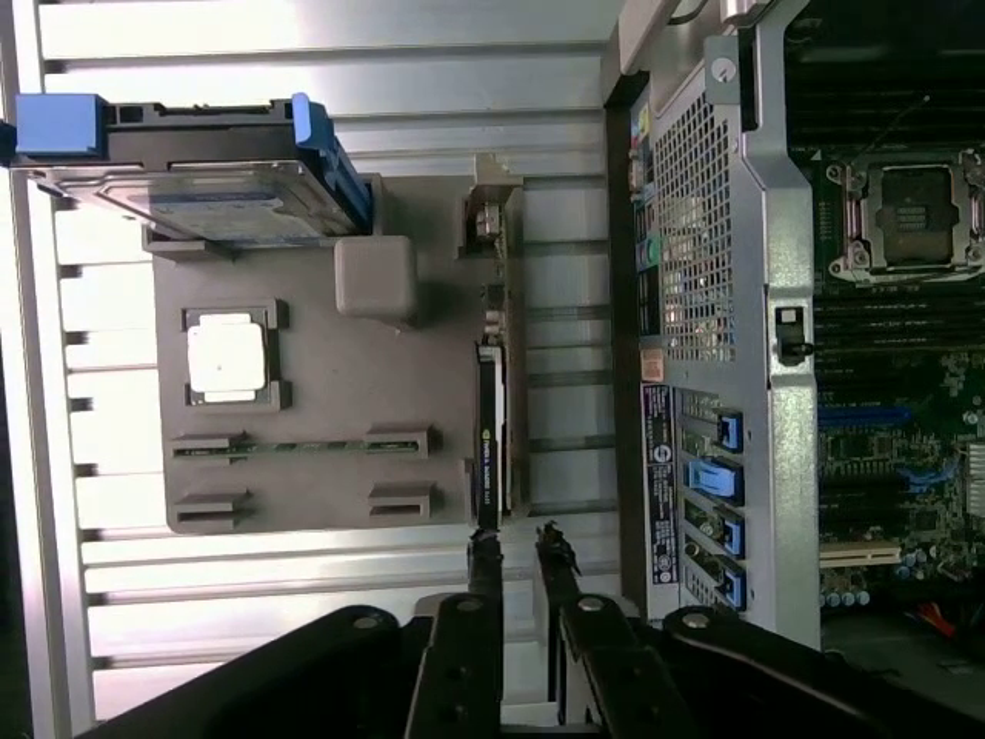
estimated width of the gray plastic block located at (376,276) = 0.029 meters.
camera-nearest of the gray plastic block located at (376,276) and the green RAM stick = The gray plastic block.
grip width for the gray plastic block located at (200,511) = 0.022 meters.
